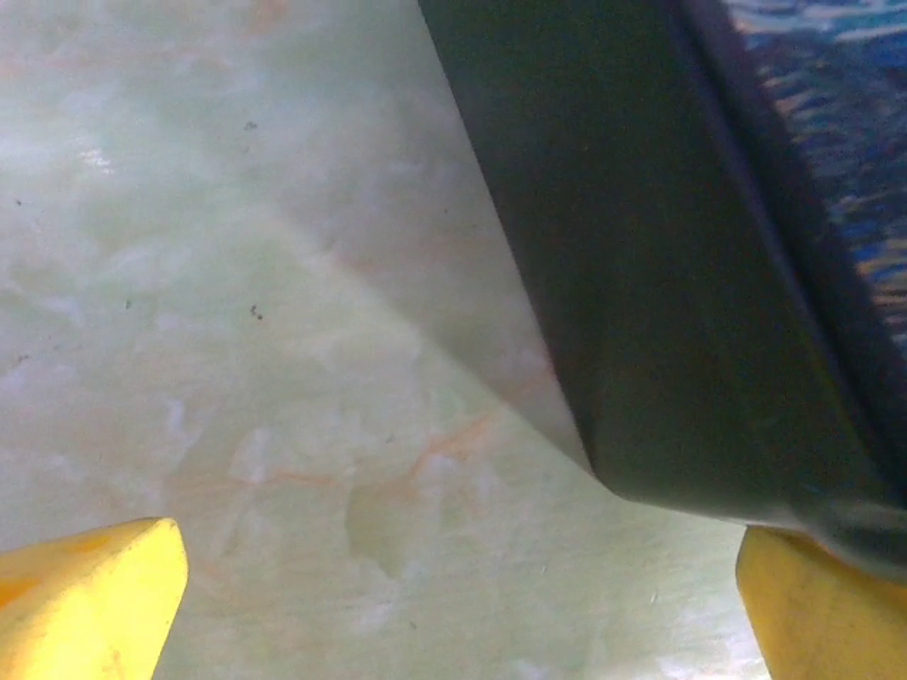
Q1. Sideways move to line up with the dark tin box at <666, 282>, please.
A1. It's 0.025 m right.

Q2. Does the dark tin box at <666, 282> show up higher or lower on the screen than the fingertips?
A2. The dark tin box at <666, 282> is higher in the photo.

